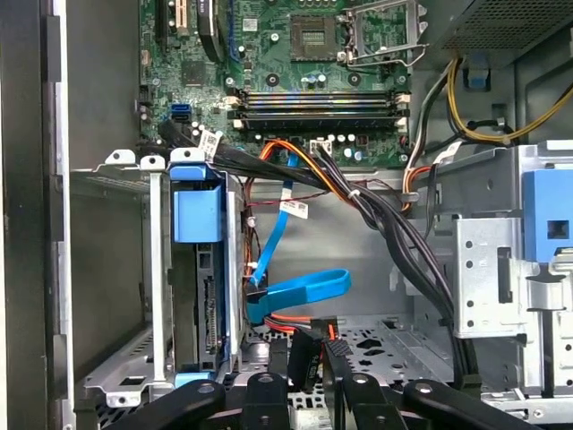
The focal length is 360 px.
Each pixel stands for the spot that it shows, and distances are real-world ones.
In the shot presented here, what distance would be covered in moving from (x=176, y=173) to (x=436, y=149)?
255mm

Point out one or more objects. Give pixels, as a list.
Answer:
- flat blue data cable (300, 290)

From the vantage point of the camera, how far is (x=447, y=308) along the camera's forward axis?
209 mm

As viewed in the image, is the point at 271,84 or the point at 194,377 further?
the point at 271,84

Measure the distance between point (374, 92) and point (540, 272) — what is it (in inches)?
7.95

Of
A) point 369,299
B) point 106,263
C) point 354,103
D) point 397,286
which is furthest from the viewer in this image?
point 369,299

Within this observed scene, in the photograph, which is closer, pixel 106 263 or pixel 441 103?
pixel 106 263

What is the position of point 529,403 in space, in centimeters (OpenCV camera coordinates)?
(12.2, 9.2, 17.6)

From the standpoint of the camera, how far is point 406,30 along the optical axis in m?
0.309

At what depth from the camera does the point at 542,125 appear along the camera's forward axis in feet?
0.964

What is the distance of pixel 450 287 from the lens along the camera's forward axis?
0.681 ft

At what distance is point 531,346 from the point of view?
181 mm

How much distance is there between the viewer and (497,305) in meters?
0.179

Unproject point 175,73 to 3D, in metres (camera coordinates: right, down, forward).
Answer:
(-0.100, -0.133, 0.319)

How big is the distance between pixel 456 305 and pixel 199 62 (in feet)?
0.935

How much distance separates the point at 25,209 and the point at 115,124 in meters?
0.110

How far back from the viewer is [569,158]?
0.580 ft

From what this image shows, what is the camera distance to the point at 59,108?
0.552 feet
